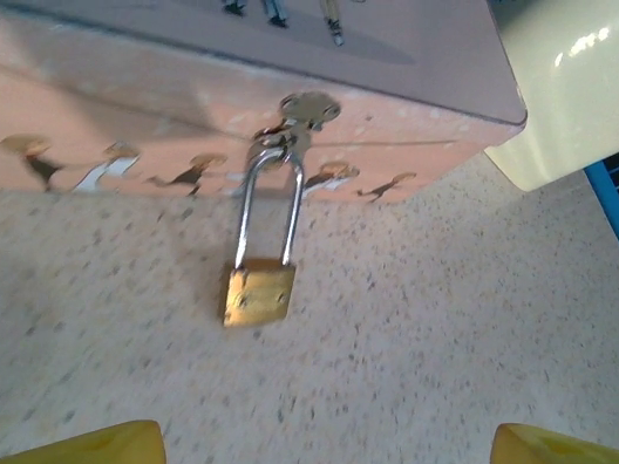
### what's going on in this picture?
a pinkish box with a padlock hanging from its metal clasp sits on a speckled surface, with two yellow gripper fingertips at the bottom corners.

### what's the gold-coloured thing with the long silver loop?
a padlock

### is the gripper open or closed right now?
it's open, with its fingers spread well apart.

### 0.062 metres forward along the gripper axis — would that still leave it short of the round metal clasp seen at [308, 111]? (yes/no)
yes

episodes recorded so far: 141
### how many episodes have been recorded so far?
141 episodes have been recorded so far.

